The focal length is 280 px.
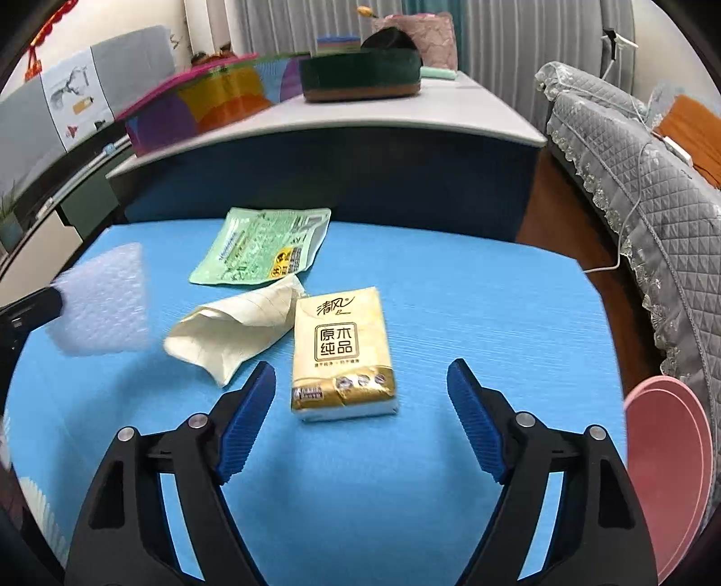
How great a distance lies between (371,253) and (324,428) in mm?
139

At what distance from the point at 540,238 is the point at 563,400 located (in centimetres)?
75.3

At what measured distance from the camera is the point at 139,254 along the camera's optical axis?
0.403ft

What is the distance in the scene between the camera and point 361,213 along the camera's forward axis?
0.798ft

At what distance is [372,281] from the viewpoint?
0.667ft

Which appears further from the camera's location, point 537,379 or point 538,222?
point 538,222

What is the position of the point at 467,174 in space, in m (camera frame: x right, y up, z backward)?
(0.082, 0.093, -0.187)

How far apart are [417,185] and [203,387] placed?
0.219 metres

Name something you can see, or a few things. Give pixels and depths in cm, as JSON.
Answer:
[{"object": "untouched tissue pack", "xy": [343, 355], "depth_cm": 13.7}, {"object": "green wrapper", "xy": [262, 251], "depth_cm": 23.1}]

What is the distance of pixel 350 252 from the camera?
225 mm

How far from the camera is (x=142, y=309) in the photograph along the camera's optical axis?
118 mm

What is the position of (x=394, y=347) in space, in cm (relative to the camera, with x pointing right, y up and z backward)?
(2.1, -3.2, -16.7)

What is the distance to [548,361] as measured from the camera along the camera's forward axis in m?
0.147

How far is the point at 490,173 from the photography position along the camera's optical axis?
18.1cm

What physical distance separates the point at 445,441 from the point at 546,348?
0.093 m

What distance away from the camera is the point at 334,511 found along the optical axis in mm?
108

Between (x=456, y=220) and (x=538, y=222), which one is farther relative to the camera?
(x=538, y=222)

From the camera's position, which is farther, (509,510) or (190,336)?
(190,336)
